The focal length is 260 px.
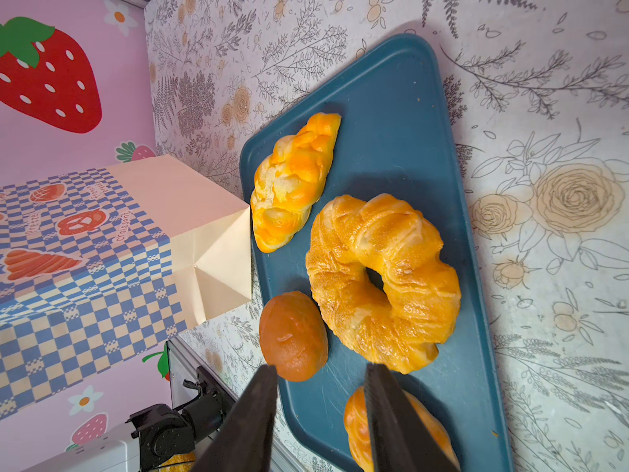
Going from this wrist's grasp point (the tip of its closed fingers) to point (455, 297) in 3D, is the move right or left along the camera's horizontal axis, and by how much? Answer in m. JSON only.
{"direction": "right", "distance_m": 0.094}

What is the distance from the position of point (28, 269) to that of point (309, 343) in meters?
0.273

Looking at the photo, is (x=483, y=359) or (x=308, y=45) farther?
(x=308, y=45)

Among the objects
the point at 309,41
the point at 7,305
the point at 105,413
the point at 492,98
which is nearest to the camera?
the point at 492,98

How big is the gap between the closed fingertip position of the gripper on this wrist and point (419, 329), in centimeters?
11.7

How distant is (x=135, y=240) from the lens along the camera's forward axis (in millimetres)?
287

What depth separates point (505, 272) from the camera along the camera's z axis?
0.185 m

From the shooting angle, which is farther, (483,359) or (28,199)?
(28,199)

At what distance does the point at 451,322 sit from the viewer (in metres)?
0.181

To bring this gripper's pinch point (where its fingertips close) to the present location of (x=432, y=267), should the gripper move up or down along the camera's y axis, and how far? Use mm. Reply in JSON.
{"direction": "up", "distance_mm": 29}

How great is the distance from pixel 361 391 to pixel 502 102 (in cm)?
25.2

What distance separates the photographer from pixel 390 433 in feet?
0.228

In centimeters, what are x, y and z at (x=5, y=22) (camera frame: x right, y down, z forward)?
(-54.8, -35.3, 46.8)

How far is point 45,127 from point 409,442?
0.763m

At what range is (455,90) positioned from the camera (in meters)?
0.193

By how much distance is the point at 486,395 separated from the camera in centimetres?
19.9

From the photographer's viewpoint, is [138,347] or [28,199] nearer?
[138,347]

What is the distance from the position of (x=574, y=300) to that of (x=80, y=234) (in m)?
0.437

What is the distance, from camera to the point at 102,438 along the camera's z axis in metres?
0.426

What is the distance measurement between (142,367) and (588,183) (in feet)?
3.047

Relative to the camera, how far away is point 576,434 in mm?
169

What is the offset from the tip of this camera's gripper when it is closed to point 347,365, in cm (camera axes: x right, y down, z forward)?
(3.5, 8.2, 19.6)

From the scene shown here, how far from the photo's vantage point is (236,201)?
35.9 centimetres

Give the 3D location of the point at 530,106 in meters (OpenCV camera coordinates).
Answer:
(0.137, -0.076, 0.165)

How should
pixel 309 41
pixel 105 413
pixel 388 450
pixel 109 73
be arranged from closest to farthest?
pixel 388 450, pixel 309 41, pixel 109 73, pixel 105 413

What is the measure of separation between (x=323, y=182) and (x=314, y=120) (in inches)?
2.20

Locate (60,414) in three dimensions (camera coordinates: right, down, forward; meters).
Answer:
(-0.584, 0.383, 0.615)
